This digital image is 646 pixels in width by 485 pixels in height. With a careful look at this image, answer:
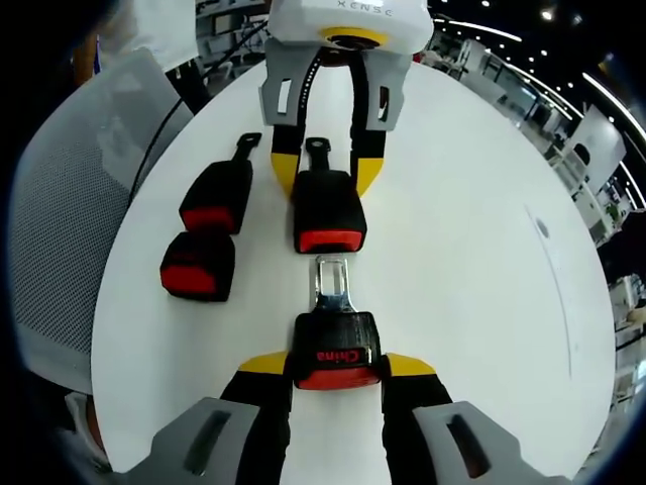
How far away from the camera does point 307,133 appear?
0.255 meters

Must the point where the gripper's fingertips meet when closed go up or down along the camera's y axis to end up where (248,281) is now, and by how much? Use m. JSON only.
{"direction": "up", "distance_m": 0.039}

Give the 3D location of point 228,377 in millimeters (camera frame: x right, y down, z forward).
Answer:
(-71, 88, 118)

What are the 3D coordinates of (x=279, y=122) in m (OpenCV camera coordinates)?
(-0.037, -0.092, 0.131)

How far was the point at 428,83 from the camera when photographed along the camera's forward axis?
0.563 metres

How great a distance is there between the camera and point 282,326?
14.2 centimetres

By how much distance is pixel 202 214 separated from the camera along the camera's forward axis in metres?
0.142

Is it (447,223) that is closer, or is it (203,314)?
(203,314)

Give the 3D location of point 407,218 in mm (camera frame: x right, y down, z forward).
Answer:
(76, -32, 202)

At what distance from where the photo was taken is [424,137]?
29.6 centimetres

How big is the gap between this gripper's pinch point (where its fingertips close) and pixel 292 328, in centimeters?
3.6

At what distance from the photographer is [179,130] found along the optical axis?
0.251 meters

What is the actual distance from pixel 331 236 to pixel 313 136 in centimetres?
17.1

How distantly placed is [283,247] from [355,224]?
0.061 metres

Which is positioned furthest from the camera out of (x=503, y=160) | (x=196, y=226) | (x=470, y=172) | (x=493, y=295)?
(x=503, y=160)

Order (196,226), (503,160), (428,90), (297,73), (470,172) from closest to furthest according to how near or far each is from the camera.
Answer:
(297,73), (196,226), (470,172), (503,160), (428,90)

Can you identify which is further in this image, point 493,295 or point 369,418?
point 493,295

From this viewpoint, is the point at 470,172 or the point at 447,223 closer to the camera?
the point at 447,223

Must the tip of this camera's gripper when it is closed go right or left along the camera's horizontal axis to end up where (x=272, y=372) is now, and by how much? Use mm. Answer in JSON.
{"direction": "left", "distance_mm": 30}

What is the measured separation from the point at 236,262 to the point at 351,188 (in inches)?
4.41

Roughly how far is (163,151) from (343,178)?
0.283 m

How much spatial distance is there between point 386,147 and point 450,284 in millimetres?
195

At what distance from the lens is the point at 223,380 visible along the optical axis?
0.117m

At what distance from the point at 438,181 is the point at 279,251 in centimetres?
21.4

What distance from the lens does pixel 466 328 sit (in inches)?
6.06

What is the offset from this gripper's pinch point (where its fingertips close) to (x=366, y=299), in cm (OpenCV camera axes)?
(2.4, -2.5, 3.3)

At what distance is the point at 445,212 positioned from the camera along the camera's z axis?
8.47 inches
